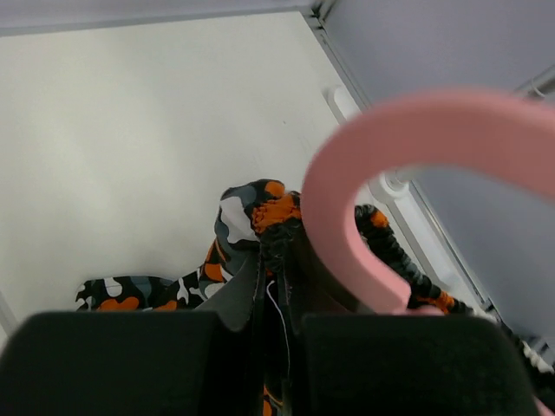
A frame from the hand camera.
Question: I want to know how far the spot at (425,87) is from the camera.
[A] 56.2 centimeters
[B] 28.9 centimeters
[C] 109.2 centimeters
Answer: A

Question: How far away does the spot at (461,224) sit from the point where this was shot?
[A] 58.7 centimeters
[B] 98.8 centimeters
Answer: A

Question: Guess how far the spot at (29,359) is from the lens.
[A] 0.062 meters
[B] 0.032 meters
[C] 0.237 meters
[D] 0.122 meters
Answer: B

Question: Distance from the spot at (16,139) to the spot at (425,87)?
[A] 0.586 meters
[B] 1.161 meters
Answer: A

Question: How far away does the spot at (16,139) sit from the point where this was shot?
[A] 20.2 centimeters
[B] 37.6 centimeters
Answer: B

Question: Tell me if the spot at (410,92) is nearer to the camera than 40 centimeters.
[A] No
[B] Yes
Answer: A

